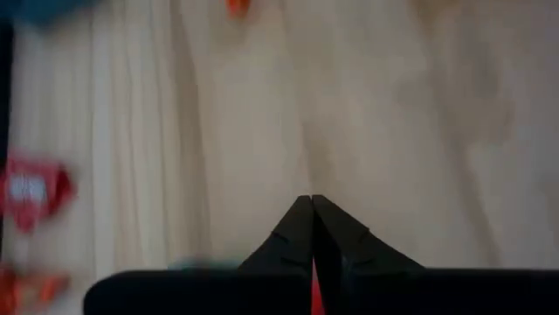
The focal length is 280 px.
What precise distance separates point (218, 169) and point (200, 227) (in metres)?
0.06

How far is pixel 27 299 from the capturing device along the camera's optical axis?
295 millimetres

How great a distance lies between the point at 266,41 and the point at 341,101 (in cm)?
11.1

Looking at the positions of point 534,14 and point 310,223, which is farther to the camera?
point 534,14

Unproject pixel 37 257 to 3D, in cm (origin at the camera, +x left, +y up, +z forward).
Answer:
(28.4, -11.3, 32.5)

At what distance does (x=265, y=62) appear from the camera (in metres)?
0.31

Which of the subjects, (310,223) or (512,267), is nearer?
(310,223)

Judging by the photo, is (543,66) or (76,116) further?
(76,116)

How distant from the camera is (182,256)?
11.34 inches

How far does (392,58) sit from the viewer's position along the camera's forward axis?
0.28 metres

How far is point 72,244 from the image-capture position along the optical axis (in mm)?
319

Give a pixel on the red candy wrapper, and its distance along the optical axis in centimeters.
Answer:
[32,190], 31.9 centimeters

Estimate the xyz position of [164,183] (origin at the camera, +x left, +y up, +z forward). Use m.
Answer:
(0.128, -0.025, 0.309)

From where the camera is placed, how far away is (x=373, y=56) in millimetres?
287

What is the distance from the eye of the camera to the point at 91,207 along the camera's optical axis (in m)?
0.32

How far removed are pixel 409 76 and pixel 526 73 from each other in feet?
0.33

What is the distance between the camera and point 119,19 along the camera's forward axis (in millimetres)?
370

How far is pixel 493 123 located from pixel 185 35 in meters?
0.34
